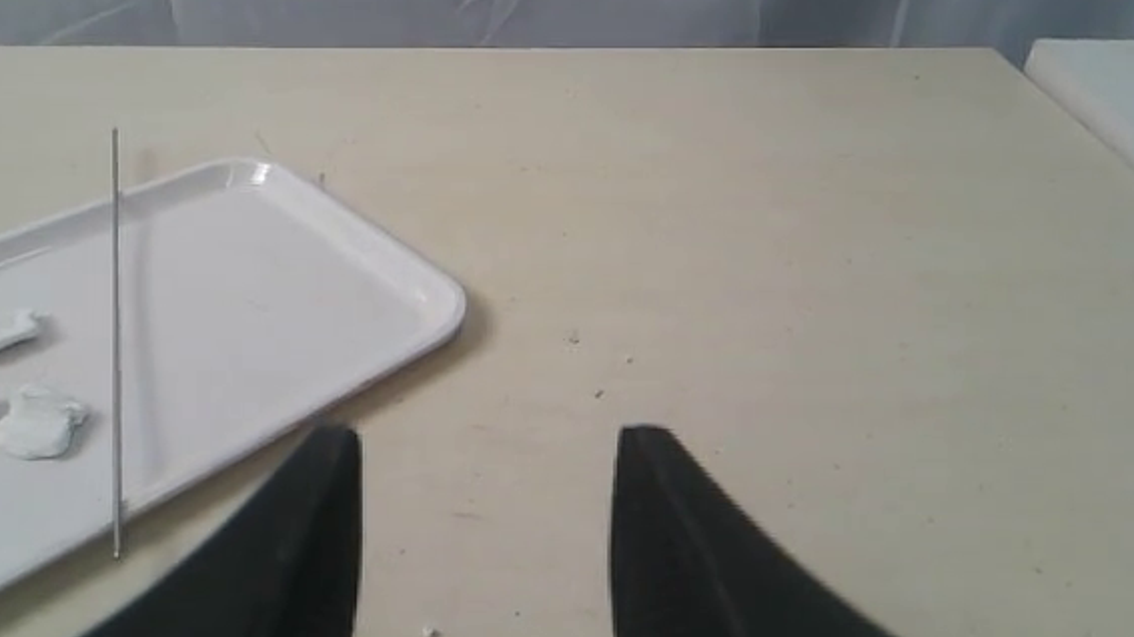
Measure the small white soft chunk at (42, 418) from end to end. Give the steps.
Physical span ≈ 2.7 cm
Endpoints: (23, 457), (56, 391)
Span in pixels = √((56 − 23)² + (457 − 391)²) = 74 px
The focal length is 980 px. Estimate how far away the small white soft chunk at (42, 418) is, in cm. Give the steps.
Depth = focal length × physical span / span in pixels = 980 × 2.7 / 74 = 35.8 cm
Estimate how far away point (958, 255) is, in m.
0.46
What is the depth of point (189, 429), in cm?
36.7
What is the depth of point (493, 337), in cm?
41.4
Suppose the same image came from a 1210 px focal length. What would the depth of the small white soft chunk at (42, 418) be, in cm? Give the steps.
Depth = focal length × physical span / span in pixels = 1210 × 2.7 / 74 = 44.1 cm
